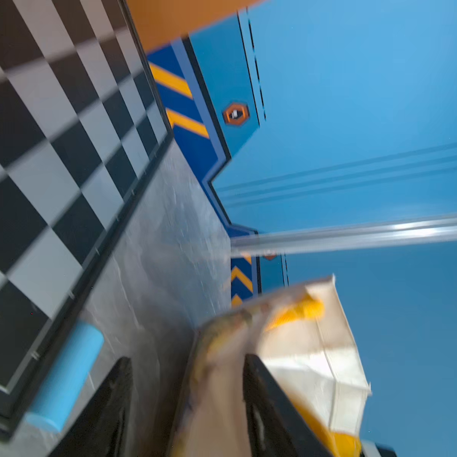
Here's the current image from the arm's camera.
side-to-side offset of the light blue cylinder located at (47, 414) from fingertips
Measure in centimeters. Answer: Left: 8.4 centimetres
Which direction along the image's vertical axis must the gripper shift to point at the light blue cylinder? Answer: Down
